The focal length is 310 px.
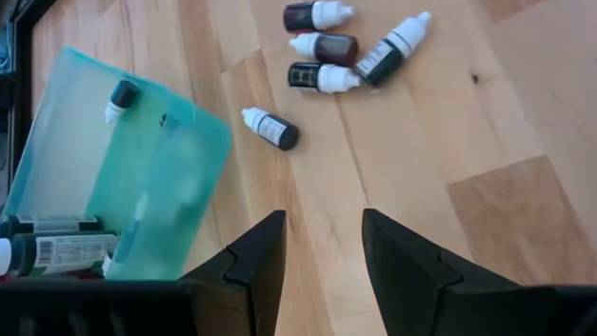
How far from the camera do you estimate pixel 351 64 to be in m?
0.20

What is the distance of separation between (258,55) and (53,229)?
0.24 m

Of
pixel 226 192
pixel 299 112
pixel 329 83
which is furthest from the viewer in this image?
pixel 226 192

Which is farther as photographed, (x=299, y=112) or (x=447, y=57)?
(x=299, y=112)

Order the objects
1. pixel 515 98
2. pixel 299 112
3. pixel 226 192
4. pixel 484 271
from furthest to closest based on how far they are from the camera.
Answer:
pixel 226 192
pixel 299 112
pixel 515 98
pixel 484 271

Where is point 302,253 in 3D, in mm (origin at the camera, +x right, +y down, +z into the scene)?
(2, 56, 202)

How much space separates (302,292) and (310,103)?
127 mm

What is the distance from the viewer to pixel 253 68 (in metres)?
0.25

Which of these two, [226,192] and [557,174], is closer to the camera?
[557,174]

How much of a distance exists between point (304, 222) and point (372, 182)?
0.05 m

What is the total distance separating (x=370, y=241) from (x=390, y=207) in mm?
89

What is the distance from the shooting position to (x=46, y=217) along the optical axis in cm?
28.2

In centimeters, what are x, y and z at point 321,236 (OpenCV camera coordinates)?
(1.5, 4.4, 19.7)

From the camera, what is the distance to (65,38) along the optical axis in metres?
0.43

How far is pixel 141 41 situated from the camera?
0.33 metres

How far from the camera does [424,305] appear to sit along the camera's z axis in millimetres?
64

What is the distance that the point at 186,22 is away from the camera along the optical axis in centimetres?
29.8

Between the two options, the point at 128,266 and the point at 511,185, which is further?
the point at 128,266

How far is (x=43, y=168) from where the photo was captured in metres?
0.30

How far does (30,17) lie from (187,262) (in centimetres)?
51.0

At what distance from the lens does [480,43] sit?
0.546 feet

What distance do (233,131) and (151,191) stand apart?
79mm

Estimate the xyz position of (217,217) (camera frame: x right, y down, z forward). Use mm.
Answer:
(-64, 39, 243)
